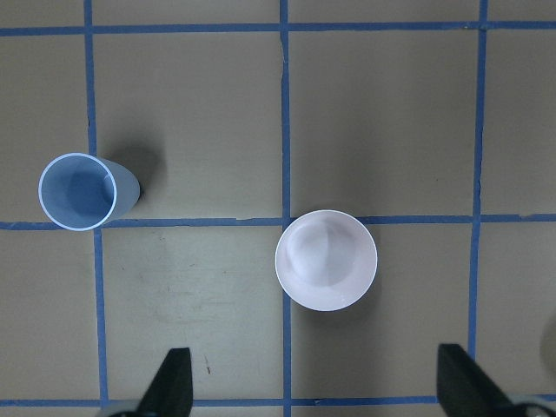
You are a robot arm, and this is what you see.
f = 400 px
In which direction and by how much should the end effector translate sideways to align with the pale pink bowl at 327,259? Use centimeters. Tell me briefly. -> Roughly 4.4 cm to the right for the pale pink bowl at 327,259.
What's the forward offset of the pale pink bowl at 327,259 from the fingertips along the tool axis? Use centimeters. Tell me briefly. -> It's 34.6 cm.
